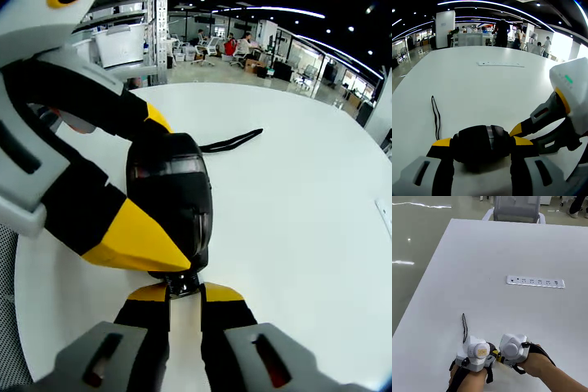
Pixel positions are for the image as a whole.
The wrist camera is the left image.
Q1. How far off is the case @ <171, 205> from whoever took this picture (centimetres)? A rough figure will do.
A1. Roughly 8 cm.

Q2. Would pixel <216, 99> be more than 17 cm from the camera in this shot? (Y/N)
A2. Y

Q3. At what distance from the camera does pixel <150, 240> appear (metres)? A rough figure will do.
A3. Estimated at 0.06 m.

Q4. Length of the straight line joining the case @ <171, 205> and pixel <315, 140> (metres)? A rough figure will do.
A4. Somewhere around 0.34 m.

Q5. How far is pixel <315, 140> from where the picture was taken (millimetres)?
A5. Around 277 mm.

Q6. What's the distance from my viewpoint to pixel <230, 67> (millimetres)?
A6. Its depth is about 3350 mm.

